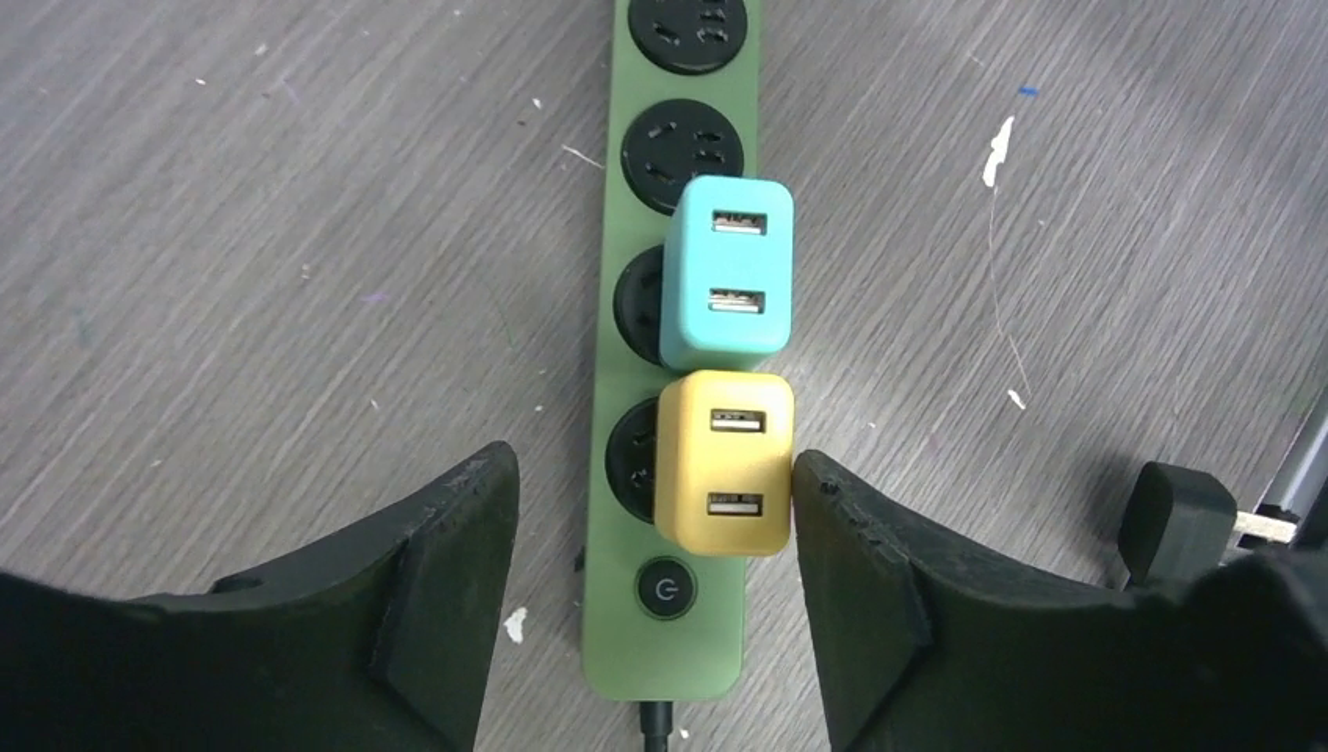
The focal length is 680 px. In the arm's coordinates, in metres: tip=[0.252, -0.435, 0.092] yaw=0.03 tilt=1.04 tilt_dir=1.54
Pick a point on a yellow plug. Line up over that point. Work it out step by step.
Yellow plug: at (725, 408)
Where the gripper would land: (648, 463)
Offset right in the image ≈ 0.015 m
Offset up in the image ≈ 0.012 m
Image right, in the arm's axes = (cos(yaw), sin(yaw)) = (cos(0.03), sin(0.03)) = (1.000, 0.030)
Image up, in the arm's axes = (-sin(yaw), cos(yaw)) = (-0.030, 1.000)
Move = offset right · image right + offset up · image up = 0.015 · (1.000, 0.030) + 0.012 · (-0.030, 1.000) = (0.015, 0.012) m
Target = tip + move = (0.252, -0.435) + (0.015, 0.012) = (0.267, -0.423) m
Distance to move = √(0.015² + 0.012²) = 0.019 m
Lined up already (within 0.02 m)? 0.019 < 0.02, so yes
